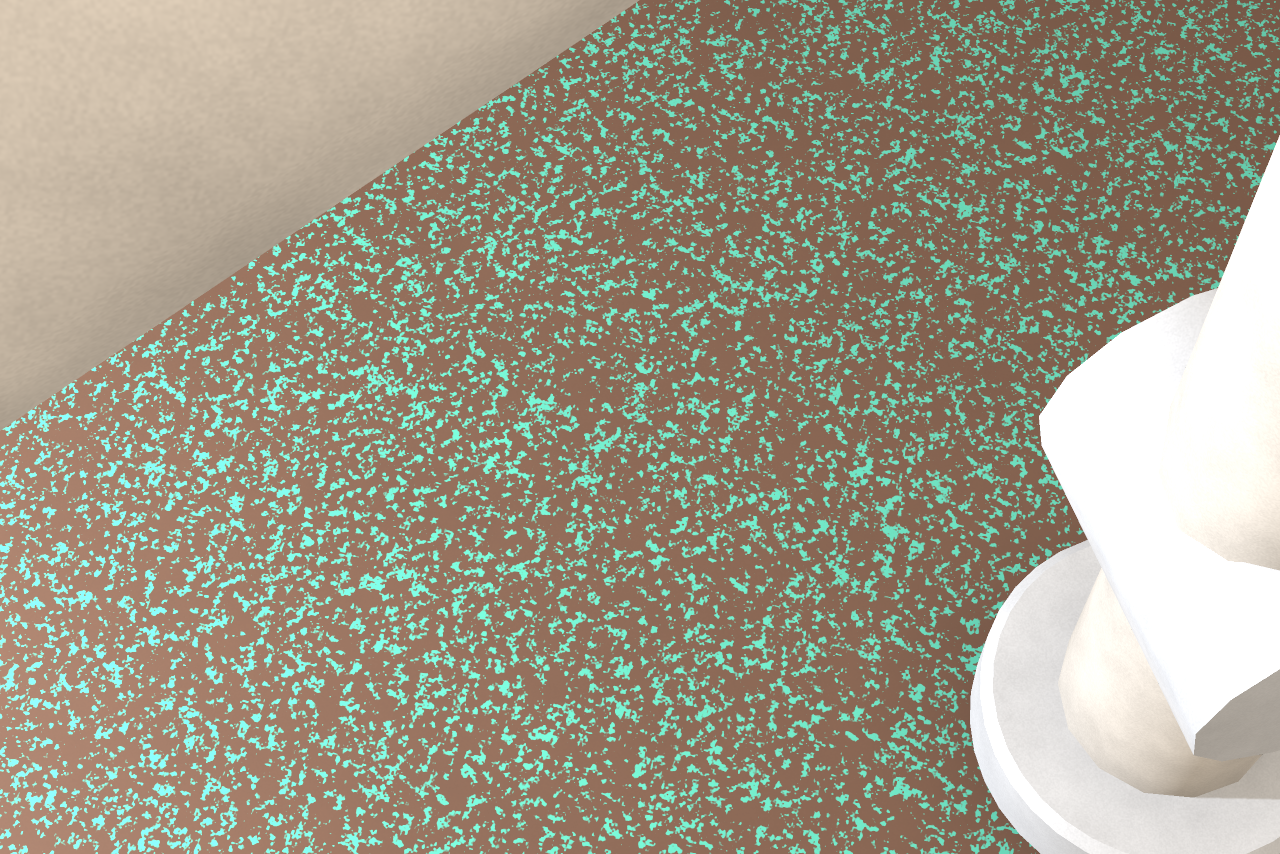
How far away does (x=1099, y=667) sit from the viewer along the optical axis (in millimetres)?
715

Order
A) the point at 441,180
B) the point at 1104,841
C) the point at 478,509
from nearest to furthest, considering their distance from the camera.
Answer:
1. the point at 1104,841
2. the point at 478,509
3. the point at 441,180

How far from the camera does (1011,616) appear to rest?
78.6 cm

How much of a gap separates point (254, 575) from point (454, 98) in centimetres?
60.9

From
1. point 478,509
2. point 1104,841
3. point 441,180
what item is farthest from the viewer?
point 441,180

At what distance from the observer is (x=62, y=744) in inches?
31.46

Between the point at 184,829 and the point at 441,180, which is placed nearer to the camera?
the point at 184,829

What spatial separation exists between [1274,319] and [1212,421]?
0.061 m

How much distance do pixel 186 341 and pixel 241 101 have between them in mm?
669

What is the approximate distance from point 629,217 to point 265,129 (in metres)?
0.682

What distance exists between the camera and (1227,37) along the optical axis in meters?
0.956

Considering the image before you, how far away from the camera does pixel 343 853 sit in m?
0.780

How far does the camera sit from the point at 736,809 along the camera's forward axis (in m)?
0.787

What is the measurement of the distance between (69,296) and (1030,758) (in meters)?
0.573

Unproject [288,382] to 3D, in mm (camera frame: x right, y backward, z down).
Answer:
(-141, -872, -18)

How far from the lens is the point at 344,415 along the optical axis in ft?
2.838

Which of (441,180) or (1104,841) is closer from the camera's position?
(1104,841)

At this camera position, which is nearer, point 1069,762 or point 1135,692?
point 1135,692

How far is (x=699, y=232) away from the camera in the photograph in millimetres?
907

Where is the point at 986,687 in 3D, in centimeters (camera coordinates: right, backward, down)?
(12.3, -77.5, 9.3)

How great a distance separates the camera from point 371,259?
900mm

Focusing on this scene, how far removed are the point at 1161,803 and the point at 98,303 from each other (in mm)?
582

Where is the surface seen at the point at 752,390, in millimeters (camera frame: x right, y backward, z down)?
(45, -871, -15)
